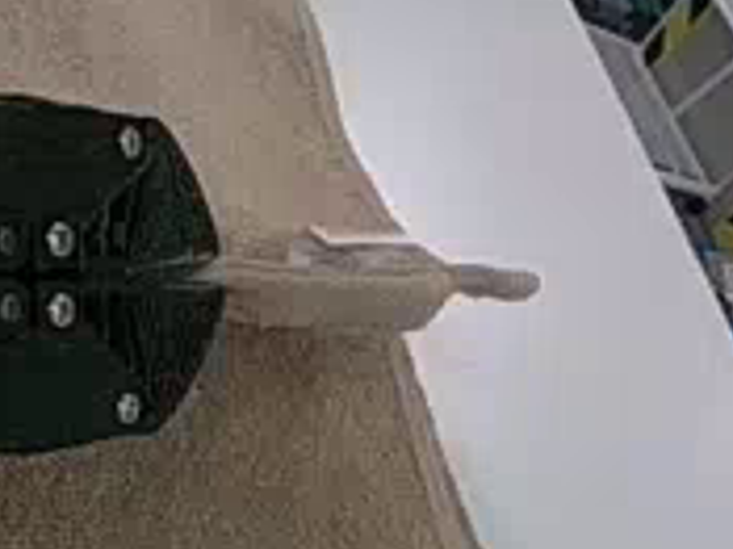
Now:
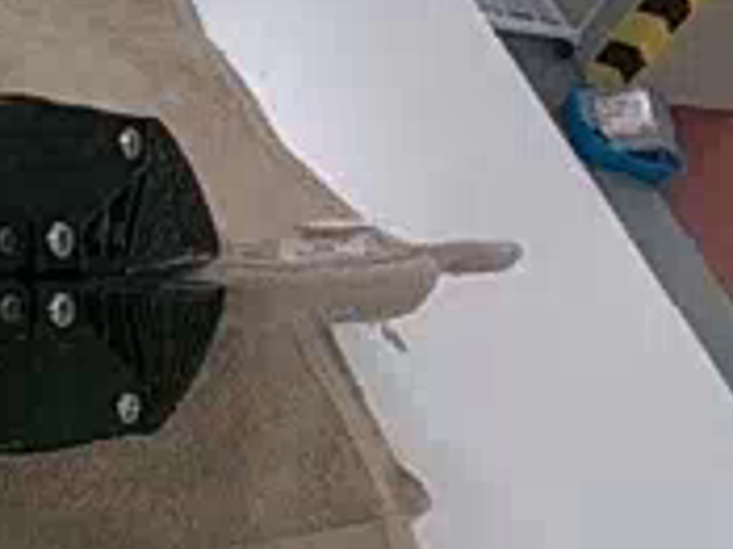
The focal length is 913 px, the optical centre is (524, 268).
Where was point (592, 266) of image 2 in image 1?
out of view
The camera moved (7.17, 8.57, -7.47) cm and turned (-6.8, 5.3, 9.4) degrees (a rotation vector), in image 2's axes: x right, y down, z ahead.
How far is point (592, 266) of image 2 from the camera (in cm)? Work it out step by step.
Same point in image 1: out of view, so can't triangulate
Estimated depth: about 48.7 cm
